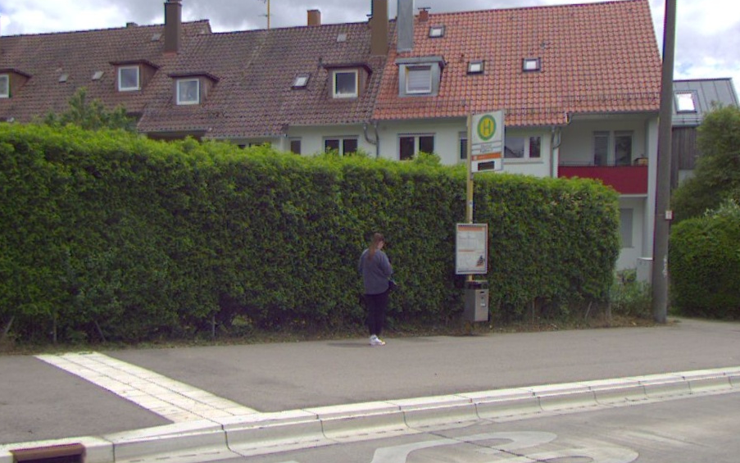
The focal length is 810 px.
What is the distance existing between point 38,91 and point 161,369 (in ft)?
101

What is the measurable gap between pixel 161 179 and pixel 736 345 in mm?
10031

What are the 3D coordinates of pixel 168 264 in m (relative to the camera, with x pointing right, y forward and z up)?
(-2.99, 11.70, -0.47)

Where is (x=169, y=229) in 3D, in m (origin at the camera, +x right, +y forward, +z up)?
(-2.98, 11.71, 0.02)

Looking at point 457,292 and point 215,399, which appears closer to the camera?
point 215,399

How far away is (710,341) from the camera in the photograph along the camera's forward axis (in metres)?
15.0

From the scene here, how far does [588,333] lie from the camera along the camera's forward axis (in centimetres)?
1521

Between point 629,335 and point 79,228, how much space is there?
9853mm

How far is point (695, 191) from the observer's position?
2439cm

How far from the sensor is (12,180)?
10.2m

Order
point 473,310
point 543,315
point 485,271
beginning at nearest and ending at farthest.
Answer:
point 473,310, point 485,271, point 543,315

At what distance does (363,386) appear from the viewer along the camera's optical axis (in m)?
8.66

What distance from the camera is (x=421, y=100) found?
102 ft

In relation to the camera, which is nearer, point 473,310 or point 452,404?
point 452,404

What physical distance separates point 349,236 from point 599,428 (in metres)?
6.68

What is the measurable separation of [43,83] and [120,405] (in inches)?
1306

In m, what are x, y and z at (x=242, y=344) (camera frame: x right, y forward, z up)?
(-1.82, 11.32, -1.55)

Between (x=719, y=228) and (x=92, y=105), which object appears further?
(x=92, y=105)

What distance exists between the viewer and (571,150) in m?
31.5

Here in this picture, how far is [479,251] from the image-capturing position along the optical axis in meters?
15.5

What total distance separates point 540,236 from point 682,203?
9.45 m

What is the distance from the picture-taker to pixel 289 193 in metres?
13.0

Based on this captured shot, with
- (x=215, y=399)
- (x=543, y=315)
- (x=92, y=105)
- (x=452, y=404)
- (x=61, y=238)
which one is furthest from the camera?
(x=92, y=105)
